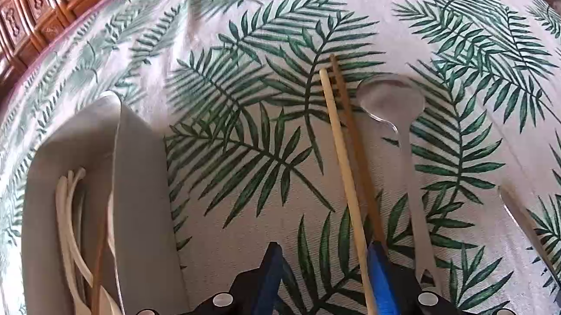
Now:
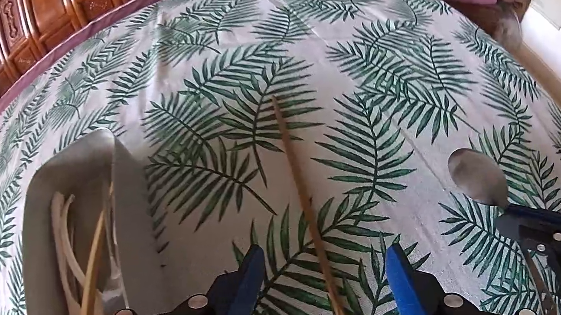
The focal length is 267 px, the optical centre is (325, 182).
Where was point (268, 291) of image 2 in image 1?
[317, 312]
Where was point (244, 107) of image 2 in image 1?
[294, 67]
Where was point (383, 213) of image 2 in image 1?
[468, 218]
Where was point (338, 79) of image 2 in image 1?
[410, 42]
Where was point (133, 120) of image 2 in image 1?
[155, 82]
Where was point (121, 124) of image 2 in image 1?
[141, 87]
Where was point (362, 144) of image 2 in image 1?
[443, 125]
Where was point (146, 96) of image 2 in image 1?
[173, 54]
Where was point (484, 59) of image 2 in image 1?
[560, 41]
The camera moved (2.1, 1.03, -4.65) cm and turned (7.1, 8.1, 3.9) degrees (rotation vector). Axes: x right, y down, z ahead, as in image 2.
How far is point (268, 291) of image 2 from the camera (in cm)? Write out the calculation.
Same point in image 1: (317, 312)
Lens distortion: too large to triangulate
Estimated depth ≈ 15.9 cm
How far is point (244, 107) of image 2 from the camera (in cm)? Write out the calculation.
Same point in image 1: (294, 67)
Lens distortion: too large to triangulate
Estimated depth ≈ 22.8 cm
